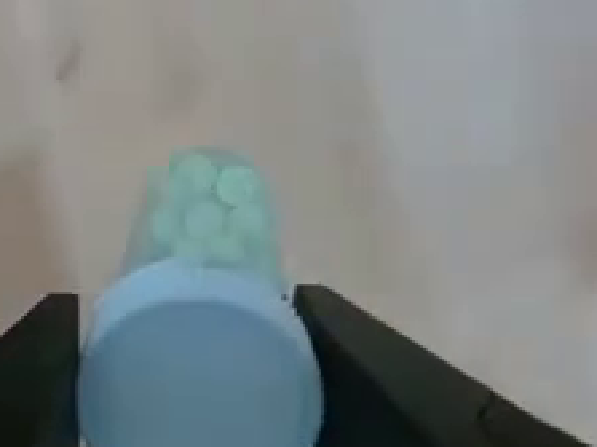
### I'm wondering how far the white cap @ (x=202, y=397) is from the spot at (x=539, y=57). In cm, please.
18.1 cm

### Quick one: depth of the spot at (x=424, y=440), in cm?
7.3 cm

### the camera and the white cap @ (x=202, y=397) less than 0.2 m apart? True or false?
true

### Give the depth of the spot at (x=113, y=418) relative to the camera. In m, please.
0.088 m

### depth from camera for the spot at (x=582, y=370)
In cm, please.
25.4 cm

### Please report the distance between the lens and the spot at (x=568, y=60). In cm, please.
24.4 cm

